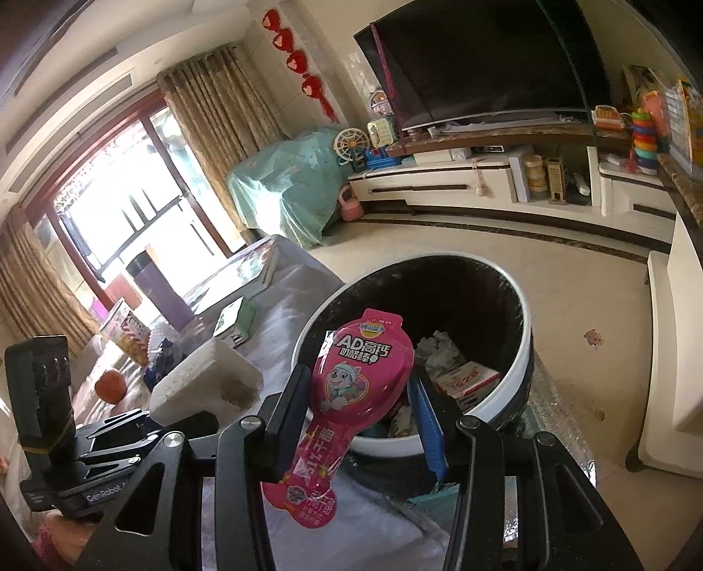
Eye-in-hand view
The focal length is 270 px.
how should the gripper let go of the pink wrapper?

Center it over the bin opening, then open the jaws so it drops inside without catching the rim.

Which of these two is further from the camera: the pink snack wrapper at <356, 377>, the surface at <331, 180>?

surface at <331, 180>

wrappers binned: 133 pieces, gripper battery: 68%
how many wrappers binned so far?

133 pieces

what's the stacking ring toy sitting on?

the white TV cabinet

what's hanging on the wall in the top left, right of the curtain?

a string of red decorations

